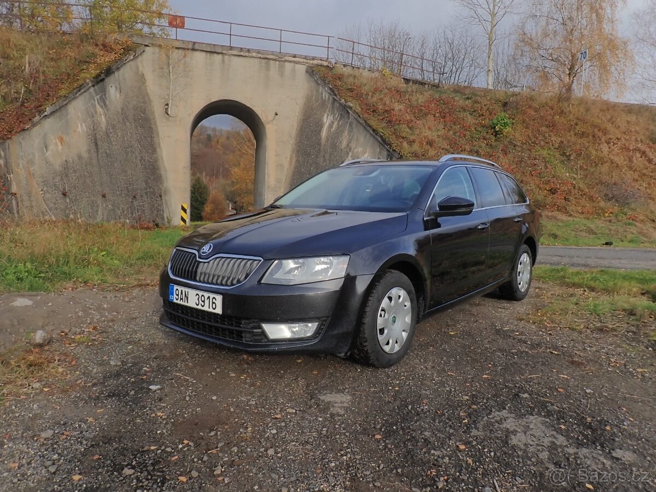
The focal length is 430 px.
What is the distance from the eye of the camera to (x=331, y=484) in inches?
78.4

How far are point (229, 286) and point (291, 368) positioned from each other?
84 cm

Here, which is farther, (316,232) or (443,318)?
(443,318)

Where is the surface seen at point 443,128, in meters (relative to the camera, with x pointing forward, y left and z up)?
(19.08, -5.11, 5.20)

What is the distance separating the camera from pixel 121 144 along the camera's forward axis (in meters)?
14.9

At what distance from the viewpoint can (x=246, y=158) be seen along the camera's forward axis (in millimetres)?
42312

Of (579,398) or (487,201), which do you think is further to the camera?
(487,201)

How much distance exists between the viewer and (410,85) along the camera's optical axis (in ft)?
70.2

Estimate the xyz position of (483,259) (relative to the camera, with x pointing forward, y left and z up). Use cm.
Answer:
(433, -157, -14)

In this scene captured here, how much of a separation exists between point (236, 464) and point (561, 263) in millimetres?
8636

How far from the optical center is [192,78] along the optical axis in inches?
625

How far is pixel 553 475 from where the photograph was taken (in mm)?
2047

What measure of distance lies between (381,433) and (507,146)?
19.5 m

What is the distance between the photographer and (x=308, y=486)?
1983mm

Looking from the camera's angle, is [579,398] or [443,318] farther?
[443,318]

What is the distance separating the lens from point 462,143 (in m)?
18.8

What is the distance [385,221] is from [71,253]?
199 inches

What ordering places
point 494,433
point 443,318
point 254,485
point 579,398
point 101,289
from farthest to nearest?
point 101,289
point 443,318
point 579,398
point 494,433
point 254,485

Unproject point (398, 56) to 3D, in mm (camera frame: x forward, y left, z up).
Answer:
(22891, -3769, 10084)

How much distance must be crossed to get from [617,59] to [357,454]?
26.5 meters

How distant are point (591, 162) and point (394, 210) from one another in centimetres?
1943

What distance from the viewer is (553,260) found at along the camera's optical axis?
30.5 ft

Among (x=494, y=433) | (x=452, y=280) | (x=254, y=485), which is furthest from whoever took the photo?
(x=452, y=280)
